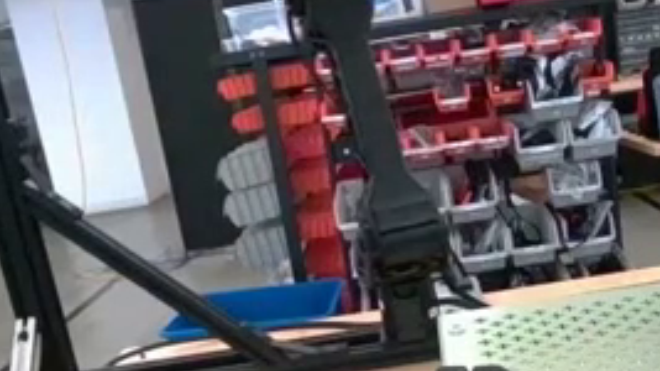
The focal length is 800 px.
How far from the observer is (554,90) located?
2.28 m

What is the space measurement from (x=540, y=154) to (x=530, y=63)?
26.2 cm

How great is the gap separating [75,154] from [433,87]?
362.1 centimetres

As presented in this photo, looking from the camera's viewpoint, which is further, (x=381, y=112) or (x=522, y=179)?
(x=522, y=179)

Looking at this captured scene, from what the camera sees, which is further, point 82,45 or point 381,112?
point 82,45

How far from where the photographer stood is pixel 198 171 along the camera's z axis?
4.39m

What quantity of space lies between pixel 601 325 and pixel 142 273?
0.51 m

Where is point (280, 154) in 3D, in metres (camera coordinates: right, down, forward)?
(-0.165, -0.100, 2.789)

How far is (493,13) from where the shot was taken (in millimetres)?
2270

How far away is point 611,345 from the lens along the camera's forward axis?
0.36 m

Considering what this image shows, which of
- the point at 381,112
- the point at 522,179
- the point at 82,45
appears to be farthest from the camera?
the point at 82,45

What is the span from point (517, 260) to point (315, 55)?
166.4 cm

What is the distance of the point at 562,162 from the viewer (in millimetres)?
2304

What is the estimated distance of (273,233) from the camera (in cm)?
291.2

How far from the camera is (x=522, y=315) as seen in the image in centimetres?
42.7

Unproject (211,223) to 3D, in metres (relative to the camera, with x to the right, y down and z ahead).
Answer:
(-0.645, 0.219, 4.462)

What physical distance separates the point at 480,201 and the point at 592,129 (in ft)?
1.25

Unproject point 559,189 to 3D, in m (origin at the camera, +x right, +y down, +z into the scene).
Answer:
(0.678, 0.012, 2.323)

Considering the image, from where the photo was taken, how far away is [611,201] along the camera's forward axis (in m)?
2.33

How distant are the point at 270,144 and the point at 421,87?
641mm

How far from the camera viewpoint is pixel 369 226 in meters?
0.77

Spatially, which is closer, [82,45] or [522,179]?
[522,179]

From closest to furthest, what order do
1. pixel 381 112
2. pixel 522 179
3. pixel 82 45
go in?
pixel 381 112 → pixel 522 179 → pixel 82 45
